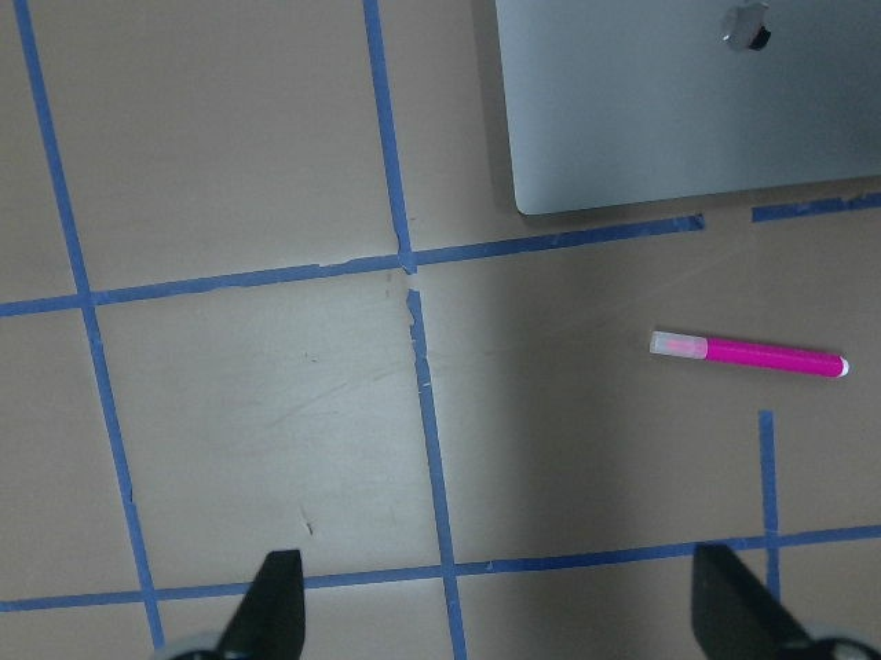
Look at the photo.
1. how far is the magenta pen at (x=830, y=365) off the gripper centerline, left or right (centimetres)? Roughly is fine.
Maybe 25 cm right.
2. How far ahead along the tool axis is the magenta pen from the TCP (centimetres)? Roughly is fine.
Close to 28 cm.
